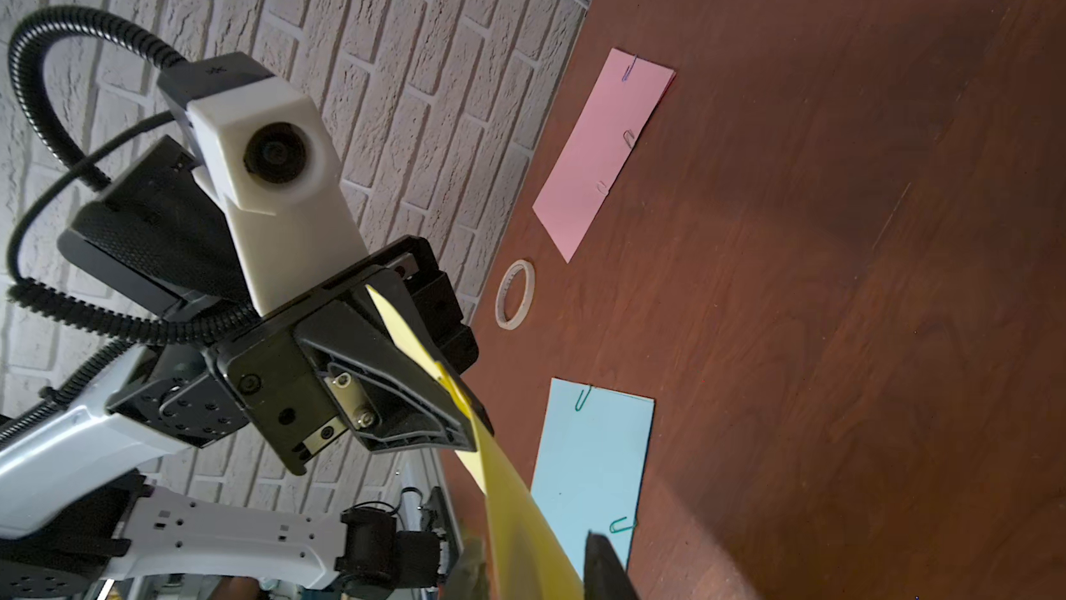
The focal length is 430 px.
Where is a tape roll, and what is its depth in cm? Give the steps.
Position in the image: (521, 264)
Opposite edges: (504, 328), (526, 260)
Apparent span = √((526 − 504)² + (328 − 260)²) = 71 px
True span ≈ 9.4 cm
Distance from the camera = focal length × true span ÷ apparent span = 430 × 9.4 ÷ 71 = 56.9 cm
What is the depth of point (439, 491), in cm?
63.9
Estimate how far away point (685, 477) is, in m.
0.294
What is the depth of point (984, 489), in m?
0.175
